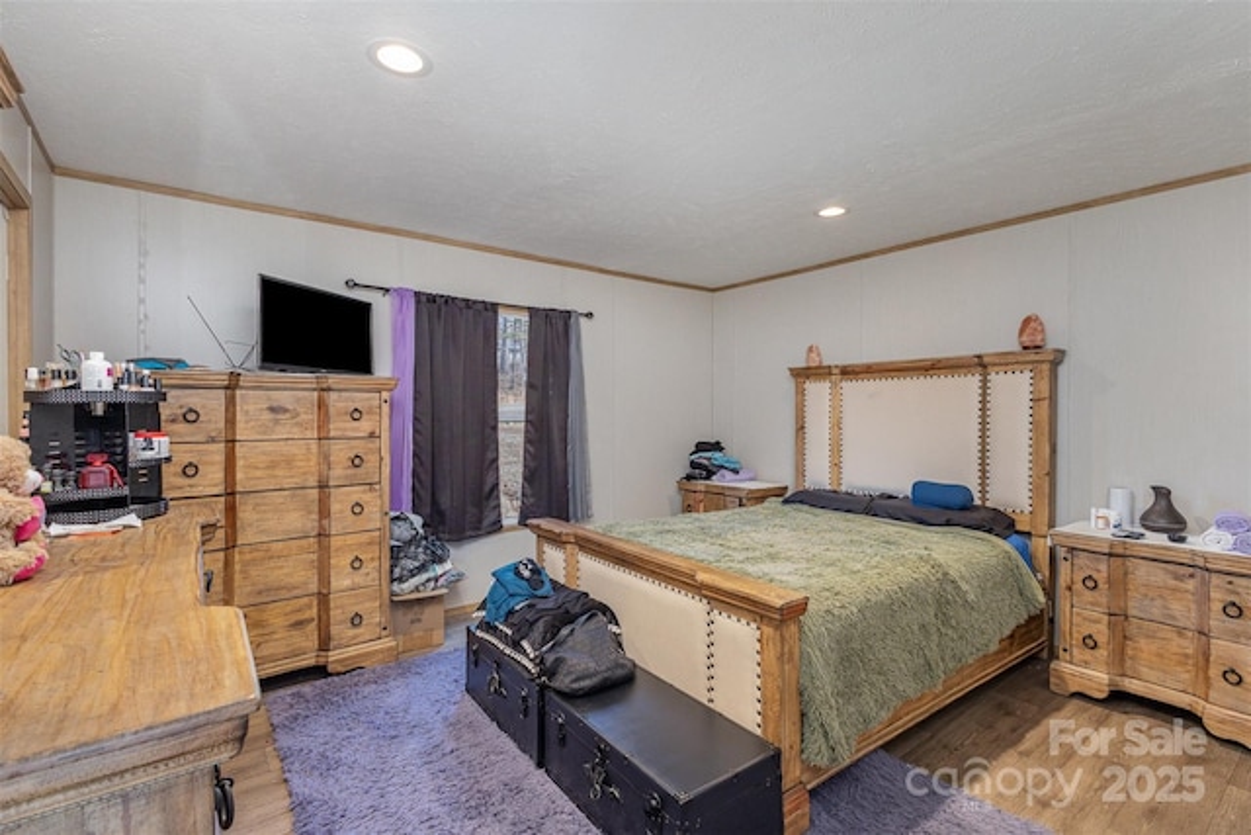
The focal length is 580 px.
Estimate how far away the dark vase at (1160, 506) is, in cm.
279.9
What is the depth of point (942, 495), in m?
3.389
